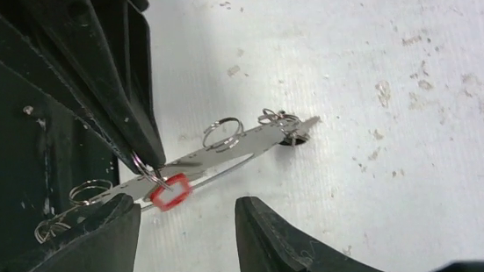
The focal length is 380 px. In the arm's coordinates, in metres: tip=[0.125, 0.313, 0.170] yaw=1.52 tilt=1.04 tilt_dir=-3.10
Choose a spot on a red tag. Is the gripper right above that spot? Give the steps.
Red tag: at (166, 198)
Going straight down, the gripper lands at: (222, 210)
Gap right in the picture ≈ -0.021 m
Gap up in the picture ≈ 0.005 m
Picture right, in the arm's axes = (cos(yaw), sin(yaw)) = (cos(1.52), sin(1.52)) = (0.051, 0.999)
Picture up, in the arm's axes = (-sin(yaw), cos(yaw)) = (-0.999, 0.051)
Move = gap right · picture right + gap up · picture up = -0.021 · (0.051, 0.999) + 0.005 · (-0.999, 0.051) = (-0.006, -0.021) m
New position = tip + move = (0.125, 0.313) + (-0.006, -0.021) = (0.119, 0.292) m
Length of the move = √((-0.006)² + (-0.021)²) = 0.022 m
Lined up (within 0.02 m)? 0.022 ≥ 0.02, so no
